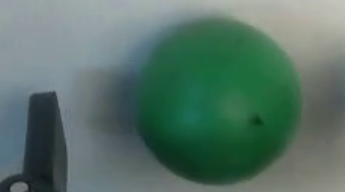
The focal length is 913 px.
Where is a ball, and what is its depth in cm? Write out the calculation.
Position in the image: (216, 101)
Opposite edges: (164, 166), (269, 36)
Apparent size = sqrt((269 - 164)**2 + (166 - 36)**2) = 167 px
Physical size ~ 4.2 cm
Depth = focal length * physical size / apparent size = 913 * 4.2 / 167 = 23.0 cm
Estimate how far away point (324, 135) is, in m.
0.273
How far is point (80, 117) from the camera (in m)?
0.271
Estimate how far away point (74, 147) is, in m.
0.277
